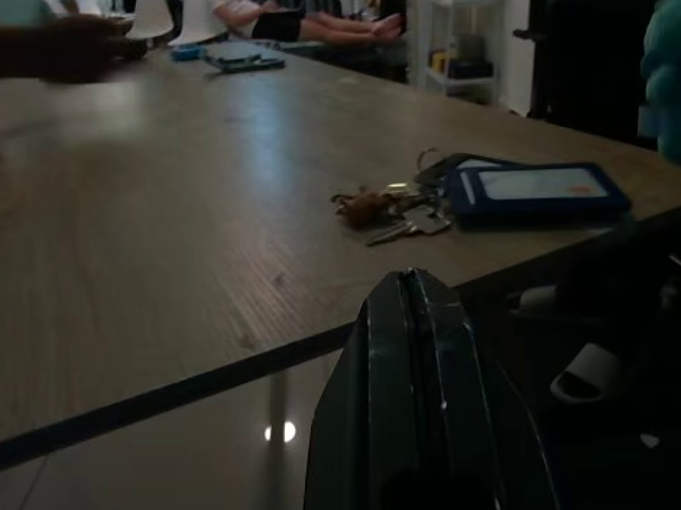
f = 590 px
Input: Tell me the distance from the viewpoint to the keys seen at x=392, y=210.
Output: Looks like 45.5 centimetres.
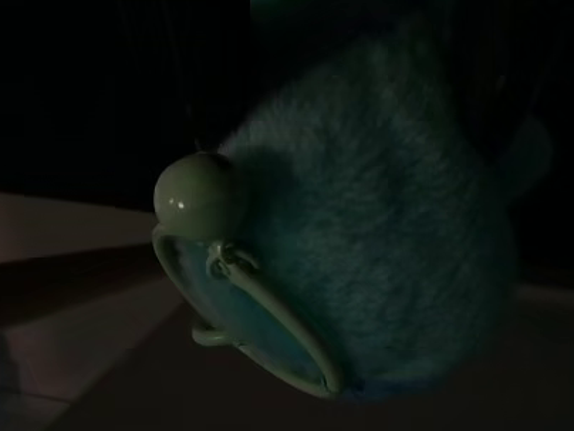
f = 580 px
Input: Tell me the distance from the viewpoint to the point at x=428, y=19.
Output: Looks like 8.0 centimetres.
